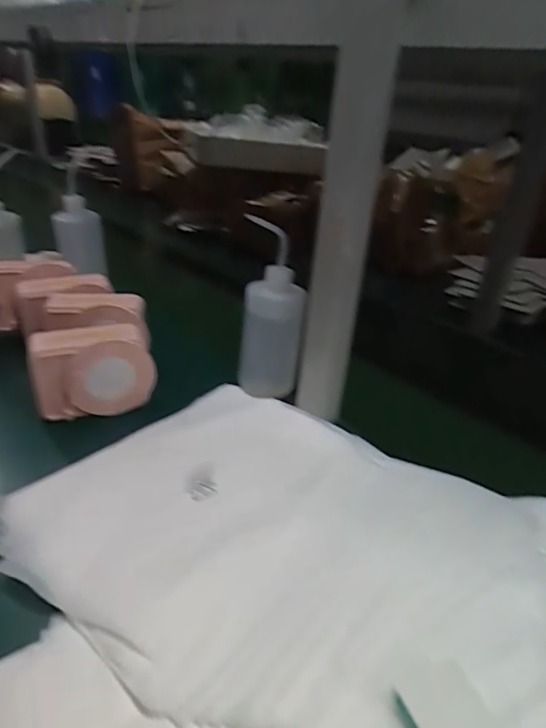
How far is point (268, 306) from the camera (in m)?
0.59
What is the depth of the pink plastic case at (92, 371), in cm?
60.0
